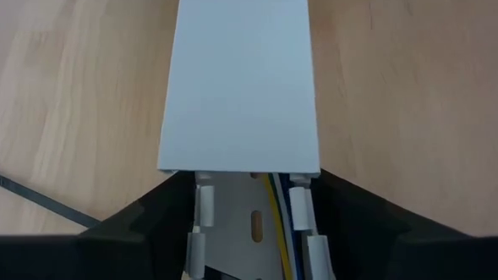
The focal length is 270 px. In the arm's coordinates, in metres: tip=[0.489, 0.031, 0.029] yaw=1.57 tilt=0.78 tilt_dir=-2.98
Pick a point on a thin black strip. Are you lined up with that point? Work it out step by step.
Thin black strip: at (44, 200)
Spot straight below the gripper: (255, 178)
Gap right in the picture ~ -0.112 m
Gap up in the picture ~ -0.003 m
Picture right, in the arm's axes = (cos(yaw), sin(yaw)) = (cos(1.57), sin(1.57)) = (0.001, 1.000)
Picture up, in the arm's axes = (-sin(yaw), cos(yaw)) = (-1.000, 0.001)
Move = gap right * picture right + gap up * picture up = -0.112 * (0.001, 1.000) + (-0.003) * (-1.000, 0.001) = (0.003, -0.112) m
Goal = tip + move = (0.489, 0.031) + (0.003, -0.112) = (0.492, -0.081) m
Distance to move = sqrt(0.003**2 + (-0.112)**2) = 0.112 m
Lined up (within 0.02 m)? 0.112 >= 0.02, so no
